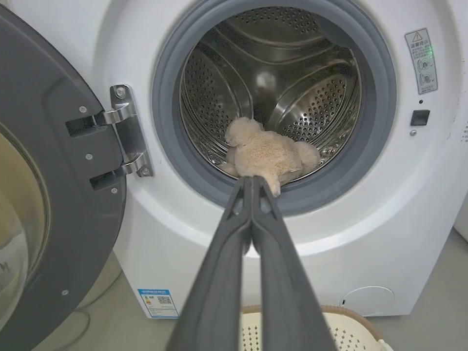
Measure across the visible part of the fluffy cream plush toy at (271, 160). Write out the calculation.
True span ≈ 16.9 cm
Edges: (226, 142), (303, 174)
Span in pixels = √((303 - 226)² + (174 - 142)²) = 83 px
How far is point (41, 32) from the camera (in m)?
0.275
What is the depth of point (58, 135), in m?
0.264
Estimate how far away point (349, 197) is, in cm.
39.7
